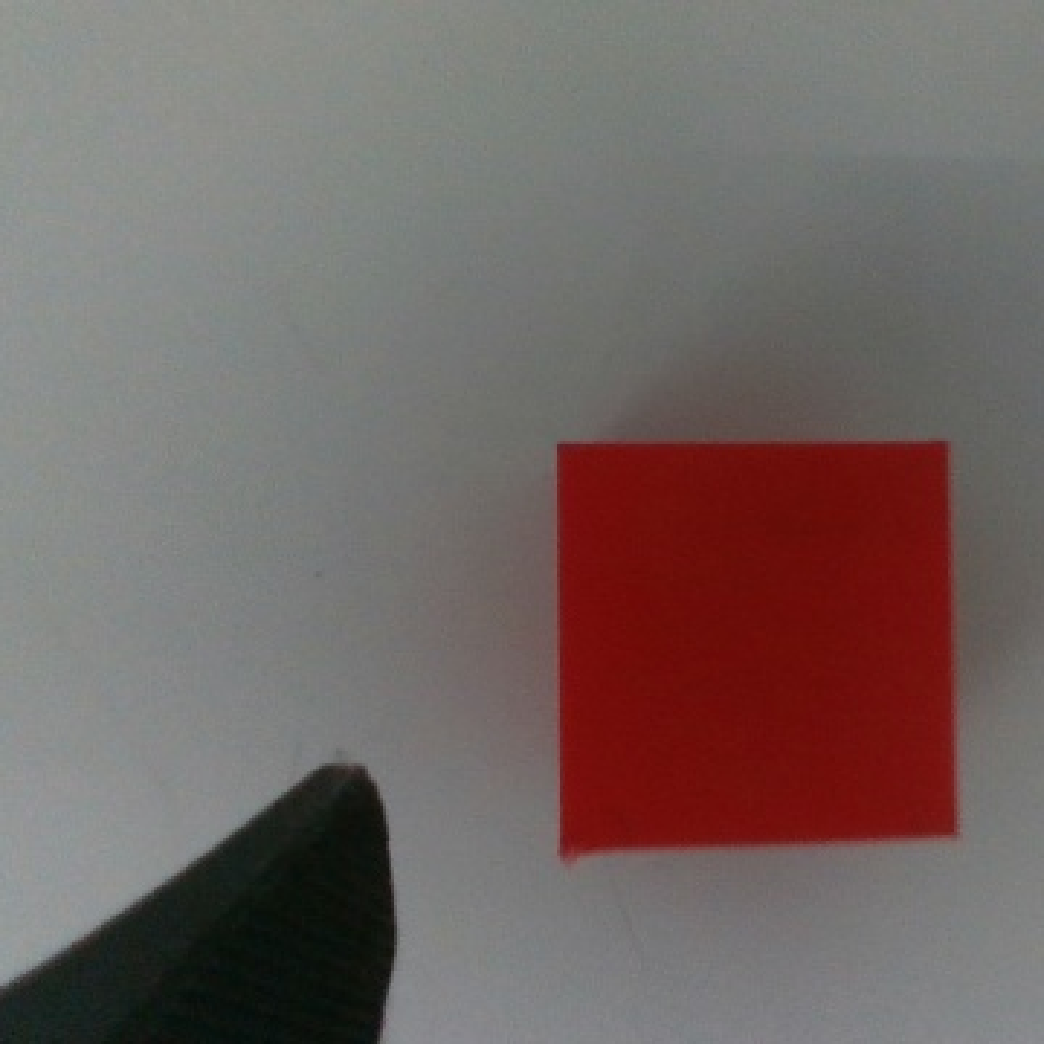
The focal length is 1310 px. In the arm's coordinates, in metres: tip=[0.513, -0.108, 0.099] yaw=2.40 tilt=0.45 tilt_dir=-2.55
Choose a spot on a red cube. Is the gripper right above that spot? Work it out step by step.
Red cube: pixel (755, 645)
Where the gripper would land: (735, 832)
Offset right in the image: about 0.002 m
Offset up in the image: about 0.021 m
Image right, in the arm's axes = (cos(yaw), sin(yaw)) = (cos(2.40), sin(2.40)) = (-0.737, 0.675)
Image up, in the arm's axes = (-sin(yaw), cos(yaw)) = (-0.675, -0.737)
Move = offset right * image right + offset up * image up = 0.002 * (-0.737, 0.675) + 0.021 * (-0.675, -0.737) = (-0.016, -0.014) m
New position = tip + move = (0.513, -0.108) + (-0.016, -0.014) = (0.497, -0.122) m
Distance to move = sqrt((-0.016)^2 + (-0.014)^2) = 0.021 m
Lined up (within 0.02 m)? 0.021 >= 0.02, so no
